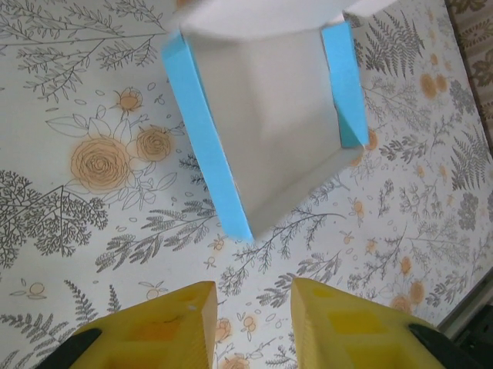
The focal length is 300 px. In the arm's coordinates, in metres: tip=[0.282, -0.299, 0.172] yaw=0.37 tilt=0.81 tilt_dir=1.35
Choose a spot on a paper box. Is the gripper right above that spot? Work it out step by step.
Paper box: at (264, 76)
Spot straight below the gripper: (149, 266)
Offset right in the picture ≈ 0.075 m
Offset up in the picture ≈ 0.152 m
Picture right, in the arm's axes = (cos(yaw), sin(yaw)) = (cos(0.37), sin(0.37)) = (0.932, 0.362)
Picture up, in the arm's axes = (-sin(yaw), cos(yaw)) = (-0.362, 0.932)
Move = offset right × picture right + offset up × picture up = 0.075 × (0.932, 0.362) + 0.152 × (-0.362, 0.932) = (0.015, 0.169) m
Goal = tip + move = (0.282, -0.299) + (0.015, 0.169) = (0.297, -0.130) m
Length of the move = √(0.015² + 0.169²) = 0.170 m
Lined up (within 0.02 m)? 0.170 ≥ 0.02, so no
